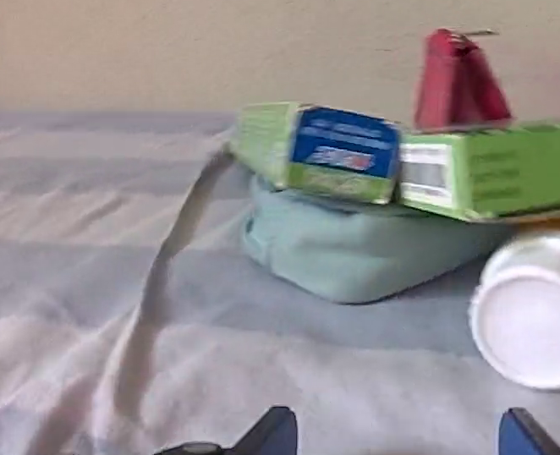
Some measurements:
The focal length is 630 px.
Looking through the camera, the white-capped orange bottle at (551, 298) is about 179 millimeters away.
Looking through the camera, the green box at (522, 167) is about 183 millimeters away.
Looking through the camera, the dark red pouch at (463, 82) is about 305 millimeters away.
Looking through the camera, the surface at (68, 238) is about 299 millimeters away.
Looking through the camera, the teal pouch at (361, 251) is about 232 millimeters away.
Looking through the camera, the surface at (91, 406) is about 191 millimeters away.
